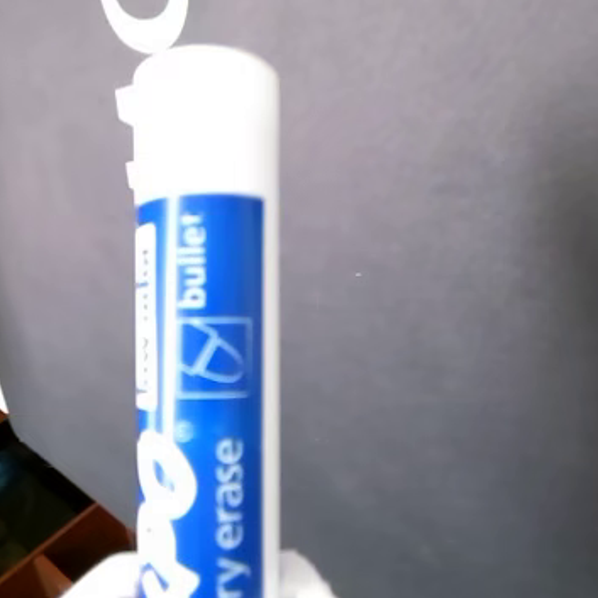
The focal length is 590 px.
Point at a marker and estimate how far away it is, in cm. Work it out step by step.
Location: (200, 382)
Endpoints: (135, 374), (277, 374)
Size in pixels = 277 − 135 = 142 px
Physical size ≈ 2.0 cm
Depth = focal length × physical size ÷ size in pixels = 590 × 2.0 ÷ 142 = 8.3 cm
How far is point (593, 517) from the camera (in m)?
0.14
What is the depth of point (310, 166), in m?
0.15
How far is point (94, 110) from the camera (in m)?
0.20
